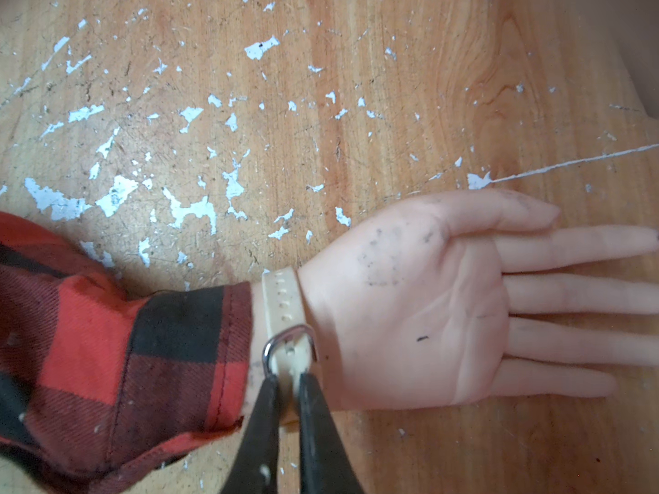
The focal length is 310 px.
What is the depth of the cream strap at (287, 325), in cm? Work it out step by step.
Actual size ≈ 4.8 cm
Edge pixels: (284, 269), (292, 415)
Apparent size = √((292 − 284)² + (415 − 269)²) = 146 px
Depth = focal length × actual size ÷ apparent size = 310 × 4.8 ÷ 146 = 10.2 cm
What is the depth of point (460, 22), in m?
0.18
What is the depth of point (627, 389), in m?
0.16
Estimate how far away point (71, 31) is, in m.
0.18
